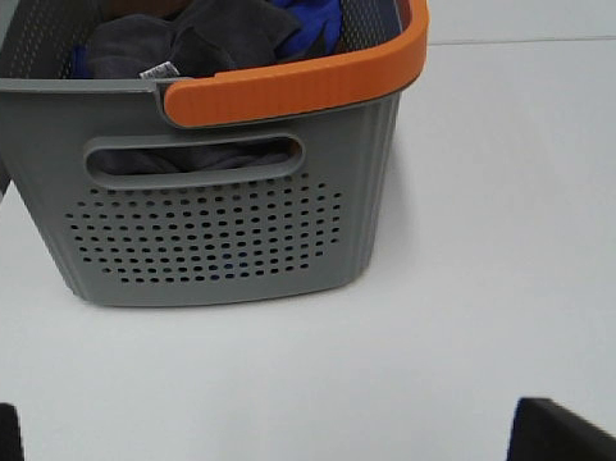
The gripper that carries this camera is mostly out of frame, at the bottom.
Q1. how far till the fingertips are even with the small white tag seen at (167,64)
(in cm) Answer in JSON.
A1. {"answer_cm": 40.5}

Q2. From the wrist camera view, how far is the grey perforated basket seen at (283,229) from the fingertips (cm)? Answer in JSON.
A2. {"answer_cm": 28.5}

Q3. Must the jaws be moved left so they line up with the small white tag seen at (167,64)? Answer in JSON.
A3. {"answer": true}

